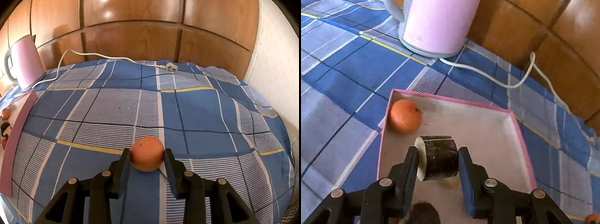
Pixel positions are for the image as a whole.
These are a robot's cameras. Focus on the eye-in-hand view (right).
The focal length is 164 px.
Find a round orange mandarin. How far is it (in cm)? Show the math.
Position in the image: (405, 116)
Edges: (394, 102), (414, 131)
Span in pixels = √((414 - 394)² + (131 - 102)²) = 35 px
True span ≈ 4.0 cm
Distance = focal length × true span / span in pixels = 164 × 4.0 / 35 = 18.7 cm
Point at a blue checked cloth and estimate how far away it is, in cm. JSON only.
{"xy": [305, 82], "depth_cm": 19.4}
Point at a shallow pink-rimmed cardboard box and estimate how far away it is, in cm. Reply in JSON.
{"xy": [491, 135], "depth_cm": 23.8}
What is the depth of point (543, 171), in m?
0.24
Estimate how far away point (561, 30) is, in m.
0.32
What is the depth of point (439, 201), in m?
0.16
